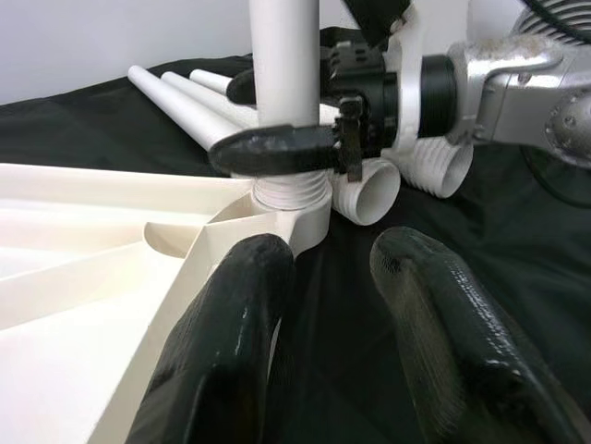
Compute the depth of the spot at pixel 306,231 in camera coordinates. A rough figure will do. 22 centimetres
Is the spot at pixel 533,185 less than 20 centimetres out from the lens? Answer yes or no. no
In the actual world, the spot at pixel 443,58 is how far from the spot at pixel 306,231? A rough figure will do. 12 centimetres
